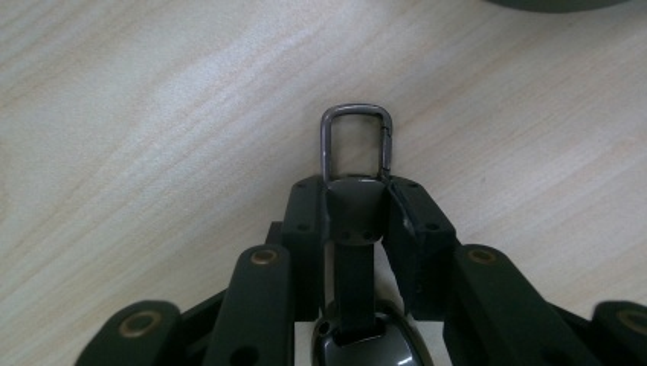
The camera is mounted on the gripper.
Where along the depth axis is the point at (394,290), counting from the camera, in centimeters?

The camera is 10.1 centimeters from the point at (394,290).

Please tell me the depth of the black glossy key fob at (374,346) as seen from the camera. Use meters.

0.089 meters or so.

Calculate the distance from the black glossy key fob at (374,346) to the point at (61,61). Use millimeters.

roughly 120 millimeters

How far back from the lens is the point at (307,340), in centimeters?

Approximately 12.0 centimeters.

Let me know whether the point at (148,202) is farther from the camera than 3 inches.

Yes

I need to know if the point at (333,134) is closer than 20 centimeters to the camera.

Yes

